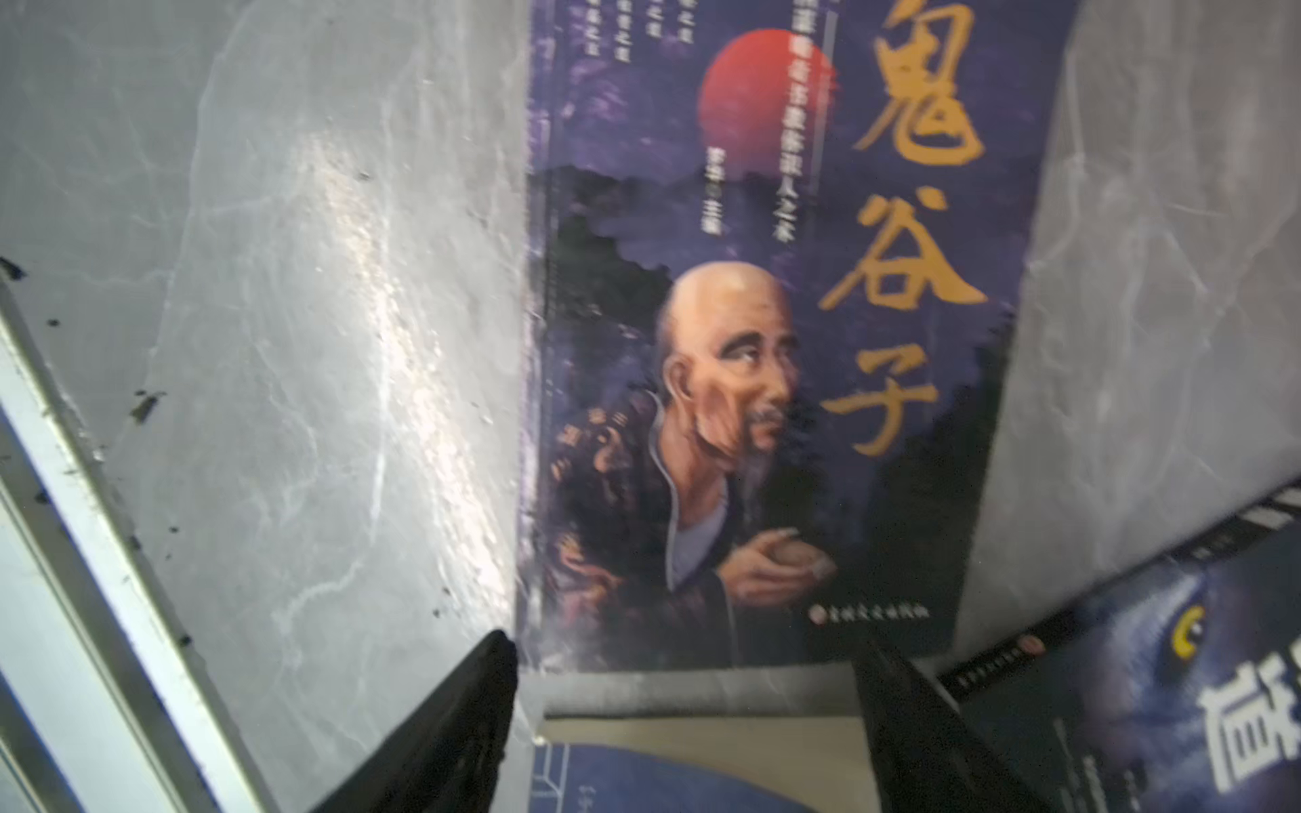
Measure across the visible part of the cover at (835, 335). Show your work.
Actual size ~ 15.2 cm
Opposite edges: (531, 327), (1010, 340)
Size in pixels = sqrt((1010 - 531)**2 + (340 - 327)**2) = 479 px
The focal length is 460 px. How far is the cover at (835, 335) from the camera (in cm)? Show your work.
Depth = focal length * actual size / size in pixels = 460 * 15.2 / 479 = 14.6 cm
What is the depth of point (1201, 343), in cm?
18.6
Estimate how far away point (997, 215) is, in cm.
14.5
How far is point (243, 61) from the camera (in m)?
0.121
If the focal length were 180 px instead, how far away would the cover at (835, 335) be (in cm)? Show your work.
Depth = focal length * actual size / size in pixels = 180 * 15.2 / 479 = 5.7 cm
